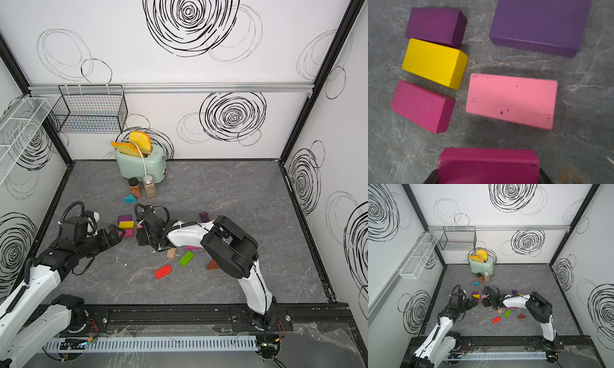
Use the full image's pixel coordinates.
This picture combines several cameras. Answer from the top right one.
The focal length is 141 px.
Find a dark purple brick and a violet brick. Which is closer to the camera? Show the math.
Dark purple brick: pixel (435, 26), depth ~ 12.6 cm
Violet brick: pixel (540, 23), depth ~ 9.2 cm
Compare the depths: 9.2 < 12.6
Closer: violet brick
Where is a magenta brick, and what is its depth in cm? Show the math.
Location: (422, 105)
Edges: (415, 123), (428, 90)
Size in the image = sqrt((428 - 415)**2 + (123 - 90)**2) = 35 px
Physical size ~ 3.0 cm
Depth = focal length * physical size / size in the image = 141 * 3.0 / 35 = 12.1 cm
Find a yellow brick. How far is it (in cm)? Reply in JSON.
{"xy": [434, 62], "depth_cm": 12.3}
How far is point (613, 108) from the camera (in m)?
0.086
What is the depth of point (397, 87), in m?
0.137
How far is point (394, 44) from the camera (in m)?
0.167
